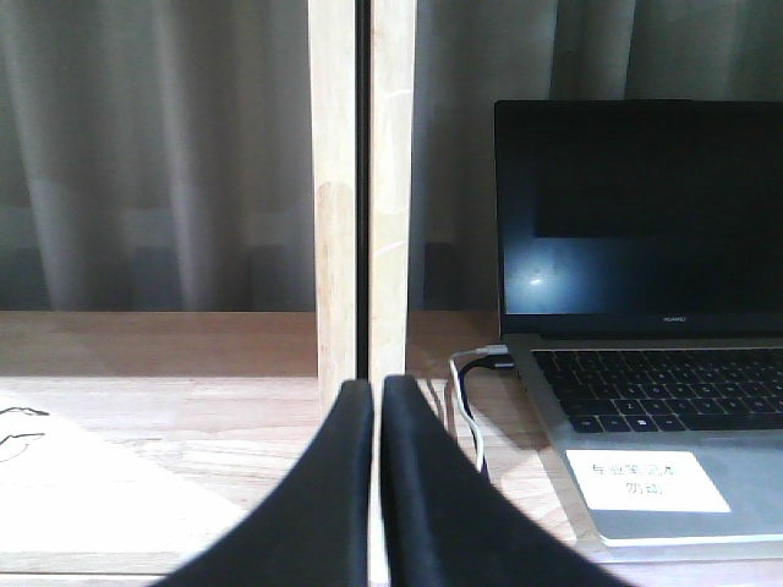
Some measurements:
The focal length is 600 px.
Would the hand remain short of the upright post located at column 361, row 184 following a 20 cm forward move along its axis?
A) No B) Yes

A

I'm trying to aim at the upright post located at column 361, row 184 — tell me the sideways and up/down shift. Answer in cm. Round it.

Left 0 cm / up 1 cm

